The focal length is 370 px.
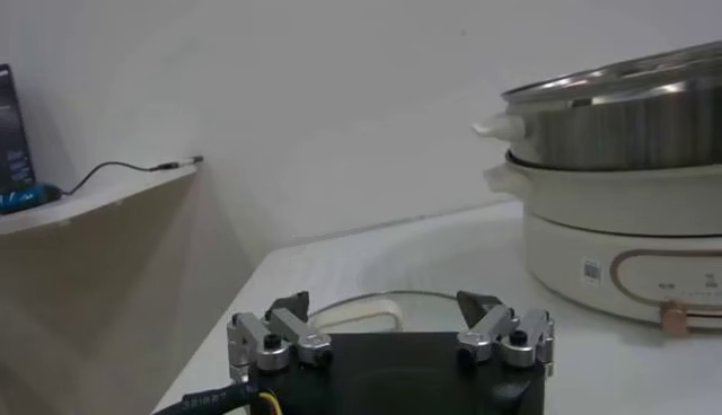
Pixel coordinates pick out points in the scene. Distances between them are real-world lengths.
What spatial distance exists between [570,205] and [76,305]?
3.281 ft

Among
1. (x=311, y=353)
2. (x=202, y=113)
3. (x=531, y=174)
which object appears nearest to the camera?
(x=311, y=353)

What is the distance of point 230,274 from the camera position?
2.612 feet

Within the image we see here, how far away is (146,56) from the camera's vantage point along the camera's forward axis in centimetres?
67.9

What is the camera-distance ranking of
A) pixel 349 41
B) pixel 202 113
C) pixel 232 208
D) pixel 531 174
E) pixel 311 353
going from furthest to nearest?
pixel 232 208
pixel 202 113
pixel 349 41
pixel 531 174
pixel 311 353

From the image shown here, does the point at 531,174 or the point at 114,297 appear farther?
the point at 114,297

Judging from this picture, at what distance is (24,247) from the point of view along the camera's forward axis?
0.794 meters

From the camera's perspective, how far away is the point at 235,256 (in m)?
0.784

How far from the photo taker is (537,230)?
39.2cm

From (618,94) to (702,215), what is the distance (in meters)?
0.109

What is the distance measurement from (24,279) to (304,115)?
73.4 cm

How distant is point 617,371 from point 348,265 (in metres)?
0.390

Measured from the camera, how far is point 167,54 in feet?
2.217

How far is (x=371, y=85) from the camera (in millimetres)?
676

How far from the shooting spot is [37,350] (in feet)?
2.848

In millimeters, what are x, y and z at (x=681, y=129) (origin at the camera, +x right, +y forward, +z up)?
(224, 259, 58)

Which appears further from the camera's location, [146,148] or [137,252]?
[137,252]

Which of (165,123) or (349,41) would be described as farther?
(165,123)

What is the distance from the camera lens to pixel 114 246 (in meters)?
0.787

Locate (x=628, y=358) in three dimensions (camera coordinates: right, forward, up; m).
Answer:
(0.216, 0.300, -0.120)

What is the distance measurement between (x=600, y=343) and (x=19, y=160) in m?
0.964

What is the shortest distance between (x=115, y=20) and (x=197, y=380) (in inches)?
25.61

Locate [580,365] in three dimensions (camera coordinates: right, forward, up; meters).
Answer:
(0.178, 0.303, -0.128)
